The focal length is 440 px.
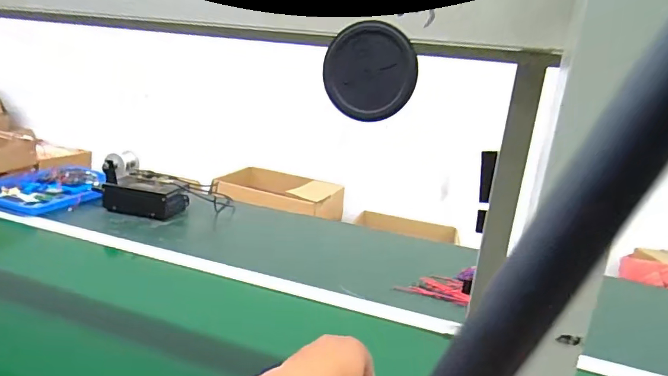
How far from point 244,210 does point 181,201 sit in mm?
176

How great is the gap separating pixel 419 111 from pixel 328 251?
1.733 metres

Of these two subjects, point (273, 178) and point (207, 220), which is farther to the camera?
point (273, 178)

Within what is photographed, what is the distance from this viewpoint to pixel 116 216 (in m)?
1.132

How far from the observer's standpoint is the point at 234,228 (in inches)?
49.09

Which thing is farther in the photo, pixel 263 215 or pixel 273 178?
pixel 273 178

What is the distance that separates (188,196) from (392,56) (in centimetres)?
104.3

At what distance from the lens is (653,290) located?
2.196ft

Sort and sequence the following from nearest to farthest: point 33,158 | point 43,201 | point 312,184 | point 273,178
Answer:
point 43,201 < point 33,158 < point 312,184 < point 273,178

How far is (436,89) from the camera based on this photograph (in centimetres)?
262.6

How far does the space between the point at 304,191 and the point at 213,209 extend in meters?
1.188

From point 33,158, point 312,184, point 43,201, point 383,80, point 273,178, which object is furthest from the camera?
point 273,178

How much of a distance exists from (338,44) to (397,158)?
2.596 m

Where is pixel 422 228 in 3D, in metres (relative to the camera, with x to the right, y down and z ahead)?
(0.434, 0.200, 2.181)

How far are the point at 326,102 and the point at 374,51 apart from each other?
262.1 centimetres

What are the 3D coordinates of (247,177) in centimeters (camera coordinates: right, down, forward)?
(-52.8, -6.4, 270.6)

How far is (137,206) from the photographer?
3.764 feet

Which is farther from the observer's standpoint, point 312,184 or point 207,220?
point 312,184

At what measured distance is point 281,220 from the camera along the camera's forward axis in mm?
1272

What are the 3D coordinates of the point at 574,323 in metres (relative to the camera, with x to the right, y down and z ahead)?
(0.134, 0.076, 0.247)

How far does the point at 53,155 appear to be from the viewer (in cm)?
130.7

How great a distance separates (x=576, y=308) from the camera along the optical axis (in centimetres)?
24.7

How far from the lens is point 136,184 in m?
1.138
